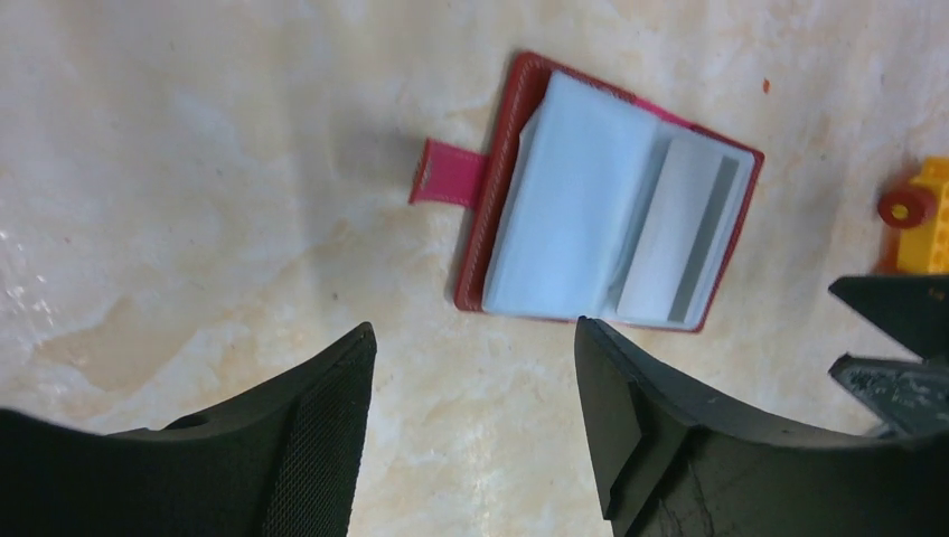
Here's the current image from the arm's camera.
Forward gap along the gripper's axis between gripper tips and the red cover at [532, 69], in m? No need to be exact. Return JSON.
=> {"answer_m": 0.09}
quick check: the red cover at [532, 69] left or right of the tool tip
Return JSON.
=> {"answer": "right"}
